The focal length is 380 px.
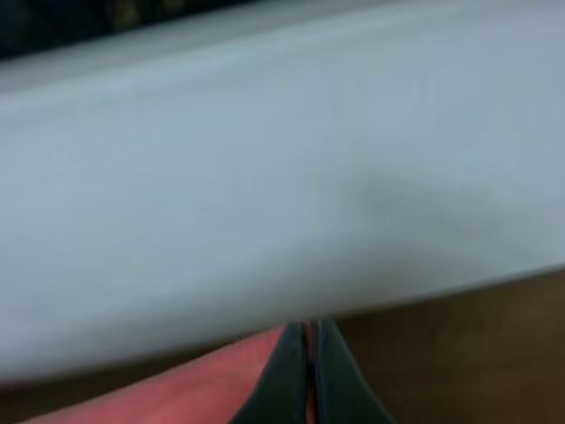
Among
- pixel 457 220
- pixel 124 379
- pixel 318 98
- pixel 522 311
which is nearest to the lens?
pixel 318 98

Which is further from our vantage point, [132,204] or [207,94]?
[132,204]

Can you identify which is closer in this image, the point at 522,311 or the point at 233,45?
the point at 233,45

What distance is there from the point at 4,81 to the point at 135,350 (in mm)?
366

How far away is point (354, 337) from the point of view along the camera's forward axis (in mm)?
476

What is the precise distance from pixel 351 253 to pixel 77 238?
287 mm

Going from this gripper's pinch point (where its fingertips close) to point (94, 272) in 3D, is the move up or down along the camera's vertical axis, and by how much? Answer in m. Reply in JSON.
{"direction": "down", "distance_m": 0.031}

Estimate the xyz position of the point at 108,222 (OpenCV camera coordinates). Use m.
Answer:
(-0.168, 0.010, 0.382)

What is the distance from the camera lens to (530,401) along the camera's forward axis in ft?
1.244

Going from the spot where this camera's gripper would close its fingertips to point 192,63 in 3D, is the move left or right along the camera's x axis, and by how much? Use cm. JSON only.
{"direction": "left", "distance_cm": 7.4}

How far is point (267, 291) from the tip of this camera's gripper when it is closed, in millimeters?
380

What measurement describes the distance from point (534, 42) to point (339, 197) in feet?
0.686

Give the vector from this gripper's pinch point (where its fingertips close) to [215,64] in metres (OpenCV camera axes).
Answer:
(-0.056, -0.147, 0.200)

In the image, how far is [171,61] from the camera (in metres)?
0.293

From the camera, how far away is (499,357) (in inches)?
16.40

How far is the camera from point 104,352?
1.725 feet

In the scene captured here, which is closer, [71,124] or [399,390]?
[71,124]

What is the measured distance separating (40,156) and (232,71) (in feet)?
0.591

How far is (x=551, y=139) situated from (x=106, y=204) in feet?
1.403

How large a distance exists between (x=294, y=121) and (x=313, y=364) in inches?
10.74

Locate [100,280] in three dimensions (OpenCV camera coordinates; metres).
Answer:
(-0.200, 0.076, 0.434)

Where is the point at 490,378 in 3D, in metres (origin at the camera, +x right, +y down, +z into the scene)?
(0.229, 0.183, 0.403)

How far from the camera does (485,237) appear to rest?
43.2 centimetres

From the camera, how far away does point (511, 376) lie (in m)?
0.400

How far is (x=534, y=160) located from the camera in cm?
36.3

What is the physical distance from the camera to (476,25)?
0.282 m

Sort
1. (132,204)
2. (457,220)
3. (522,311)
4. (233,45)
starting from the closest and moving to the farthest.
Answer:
(233,45) → (132,204) → (457,220) → (522,311)
